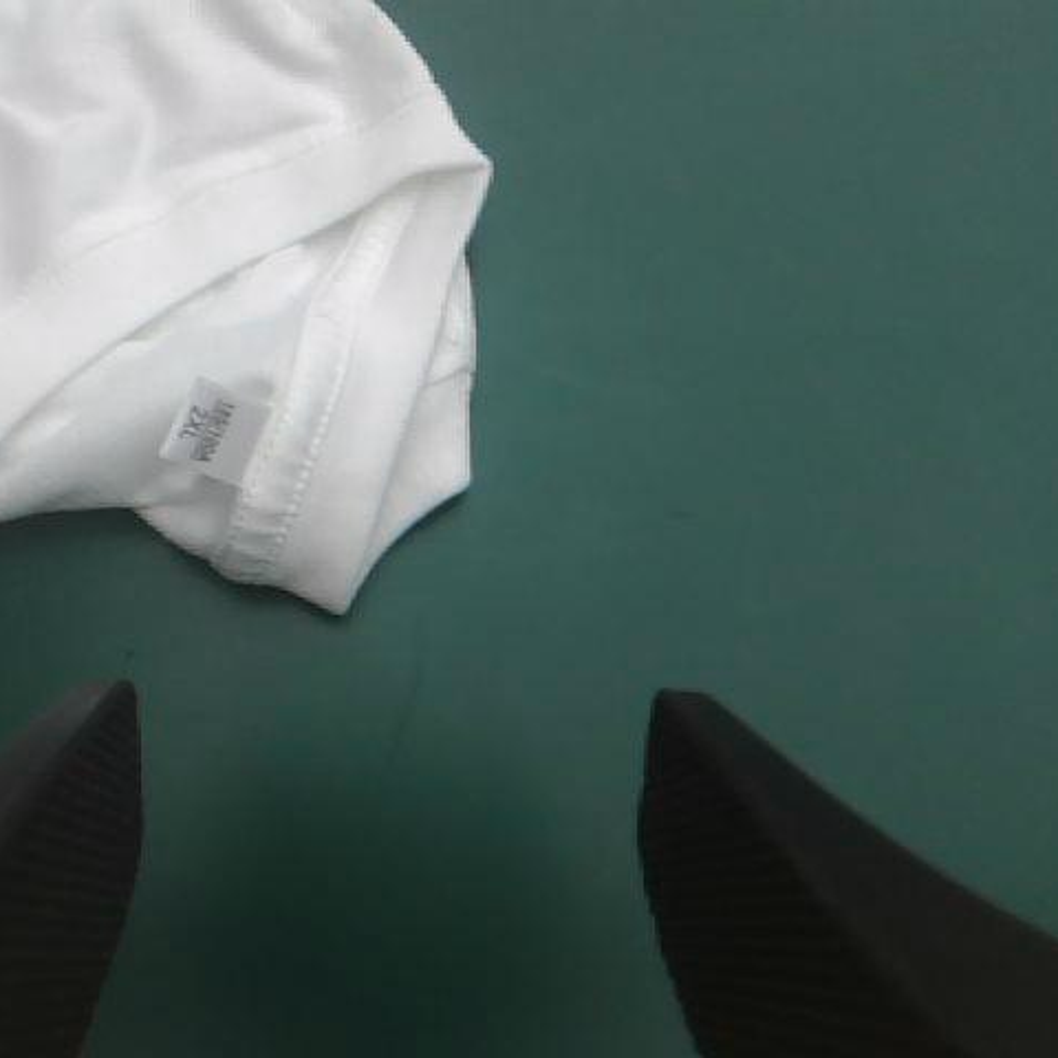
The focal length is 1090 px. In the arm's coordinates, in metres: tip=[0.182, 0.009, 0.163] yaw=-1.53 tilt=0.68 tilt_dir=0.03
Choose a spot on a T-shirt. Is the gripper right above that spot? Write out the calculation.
T-shirt: at (7, 219)
Where the gripper would land: (376, 793)
Error right in the image ≈ -0.079 m
Error up in the image ≈ 0.114 m
Image right, in the arm's axes = (cos(yaw), sin(yaw)) = (cos(-1.53), sin(-1.53)) = (0.041, -0.999)
Image up, in the arm's axes = (-sin(yaw), cos(yaw)) = (0.999, 0.041)
Move = error right * image right + error up * image up = -0.079 * (0.041, -0.999) + 0.114 * (0.999, 0.041) = (0.111, 0.084) m
Goal = tip + move = (0.182, 0.009) + (0.111, 0.084) = (0.293, 0.093) m
Distance to move = sqrt(0.111^2 + 0.084^2) = 0.139 m
Lined up (within 0.02 m)? 0.139 >= 0.02, so no
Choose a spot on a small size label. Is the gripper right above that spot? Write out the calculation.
Small size label: at (190, 424)
Where the gripper would land: (376, 793)
Error right in the image ≈ -0.034 m
Error up in the image ≈ 0.058 m
Image right, in the arm's axes = (cos(yaw), sin(yaw)) = (cos(-1.53), sin(-1.53)) = (0.041, -0.999)
Image up, in the arm's axes = (-sin(yaw), cos(yaw)) = (0.999, 0.041)
Move = error right * image right + error up * image up = -0.034 * (0.041, -0.999) + 0.058 * (0.999, 0.041) = (0.057, 0.036) m
Goal = tip + move = (0.182, 0.009) + (0.057, 0.036) = (0.239, 0.045) m
Distance to move = sqrt(0.057^2 + 0.036^2) = 0.067 m
Lined up (within 0.02 m)? 0.067 >= 0.02, so no
